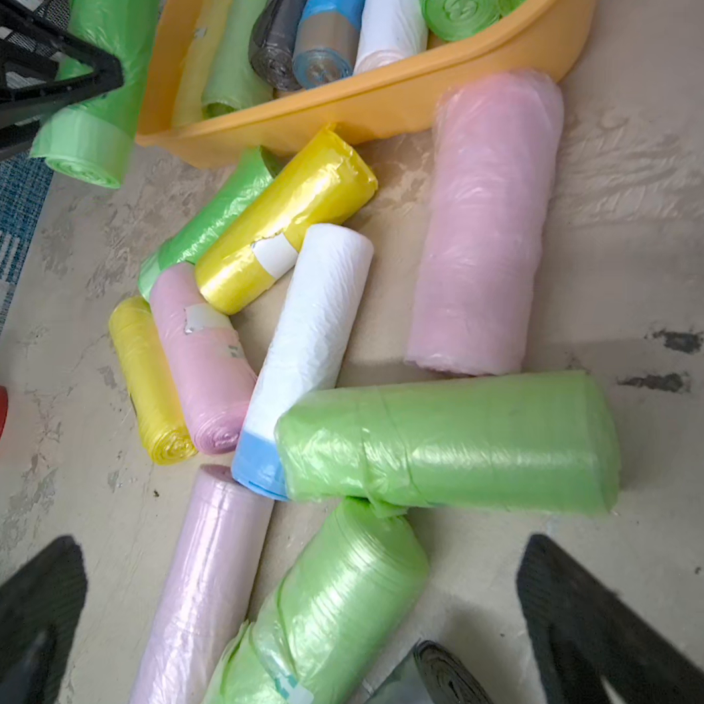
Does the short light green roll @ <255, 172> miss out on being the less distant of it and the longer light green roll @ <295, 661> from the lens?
Yes.
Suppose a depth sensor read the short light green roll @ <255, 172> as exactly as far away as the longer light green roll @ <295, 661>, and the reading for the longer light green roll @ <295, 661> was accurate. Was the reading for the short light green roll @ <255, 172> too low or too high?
Too low.
